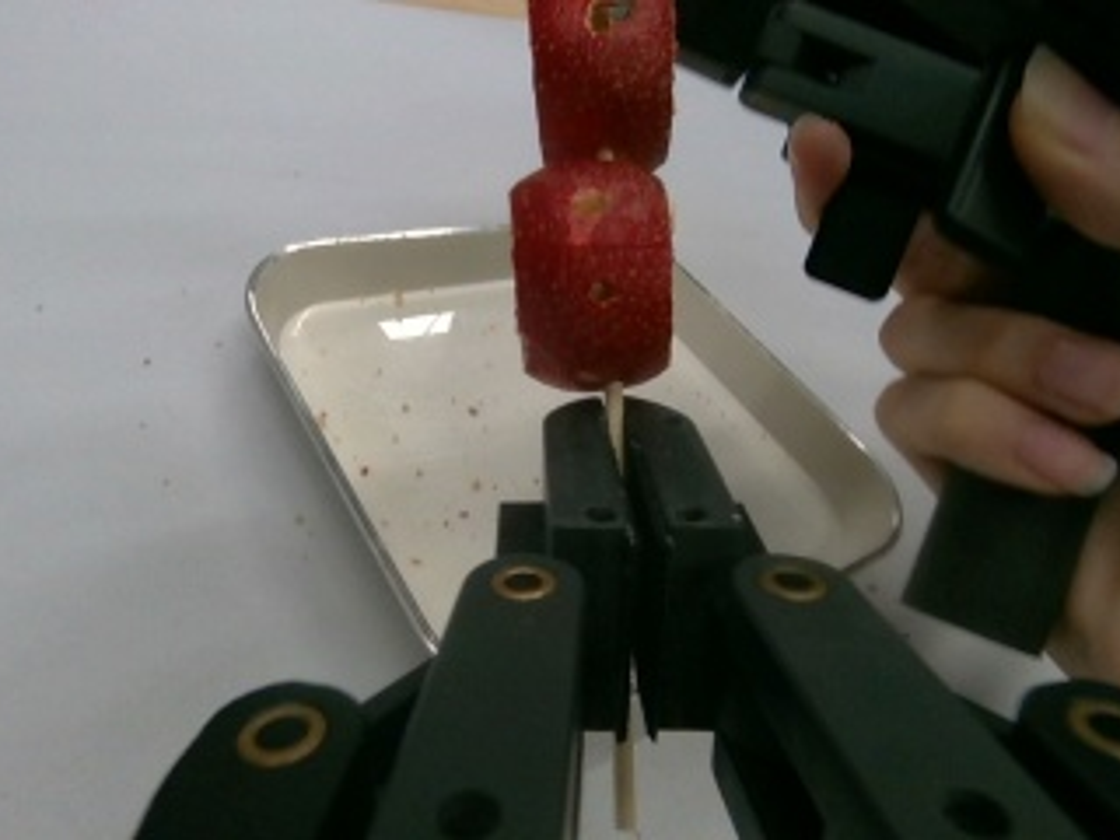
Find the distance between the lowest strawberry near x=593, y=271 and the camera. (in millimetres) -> The camera sees the lowest strawberry near x=593, y=271 at a depth of 88 mm.
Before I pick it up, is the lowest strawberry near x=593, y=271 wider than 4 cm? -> Nope.
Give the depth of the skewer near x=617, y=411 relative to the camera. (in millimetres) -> The skewer near x=617, y=411 sits 98 mm from the camera.
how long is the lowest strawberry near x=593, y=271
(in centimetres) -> The maximum extent of the lowest strawberry near x=593, y=271 is roughly 2.7 cm.
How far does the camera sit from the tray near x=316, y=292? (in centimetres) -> Relative to the camera, the tray near x=316, y=292 sits at a depth of 22.0 cm.
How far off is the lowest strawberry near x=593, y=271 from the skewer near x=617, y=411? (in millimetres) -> Measured point to point, the skewer near x=617, y=411 and the lowest strawberry near x=593, y=271 are 19 mm apart.
